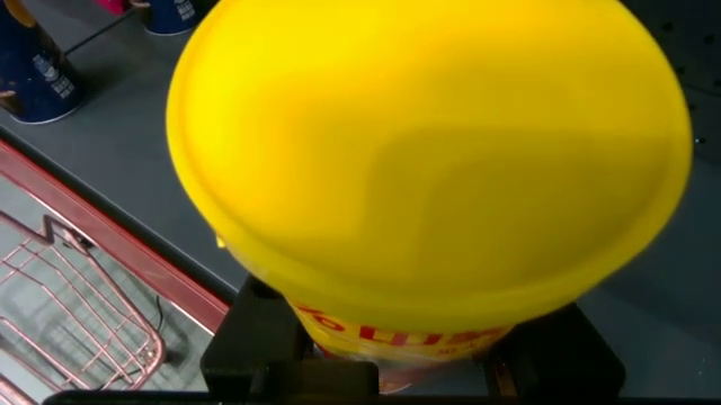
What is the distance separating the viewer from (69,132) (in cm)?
30.1

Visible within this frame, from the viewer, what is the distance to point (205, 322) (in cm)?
24.1

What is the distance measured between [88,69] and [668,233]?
1.645 ft

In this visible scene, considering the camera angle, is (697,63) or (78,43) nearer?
(697,63)

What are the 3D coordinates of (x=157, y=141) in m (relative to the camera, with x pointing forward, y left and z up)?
(0.299, 0.167, 0.053)

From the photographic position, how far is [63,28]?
37.0cm

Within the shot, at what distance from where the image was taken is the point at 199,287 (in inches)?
9.47

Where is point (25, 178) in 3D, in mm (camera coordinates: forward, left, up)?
(287, 264, 22)

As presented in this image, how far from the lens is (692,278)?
247 mm

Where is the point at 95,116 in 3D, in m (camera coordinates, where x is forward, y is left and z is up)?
(0.311, 0.226, 0.076)

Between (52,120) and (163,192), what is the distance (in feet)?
0.433

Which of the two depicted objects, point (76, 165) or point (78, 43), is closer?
point (76, 165)

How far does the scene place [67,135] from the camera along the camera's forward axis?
299 mm

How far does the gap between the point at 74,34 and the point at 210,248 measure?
0.966ft

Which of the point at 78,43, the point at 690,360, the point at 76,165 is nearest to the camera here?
the point at 690,360

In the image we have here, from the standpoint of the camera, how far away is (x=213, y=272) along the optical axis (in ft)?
0.795

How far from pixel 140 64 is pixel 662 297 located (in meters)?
0.460

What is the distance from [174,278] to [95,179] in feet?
0.354

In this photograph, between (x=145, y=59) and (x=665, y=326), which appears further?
(x=145, y=59)

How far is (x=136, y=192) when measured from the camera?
0.896 feet

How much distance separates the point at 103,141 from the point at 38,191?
0.060 meters

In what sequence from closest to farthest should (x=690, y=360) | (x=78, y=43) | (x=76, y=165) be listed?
(x=690, y=360) < (x=76, y=165) < (x=78, y=43)

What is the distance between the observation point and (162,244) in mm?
253
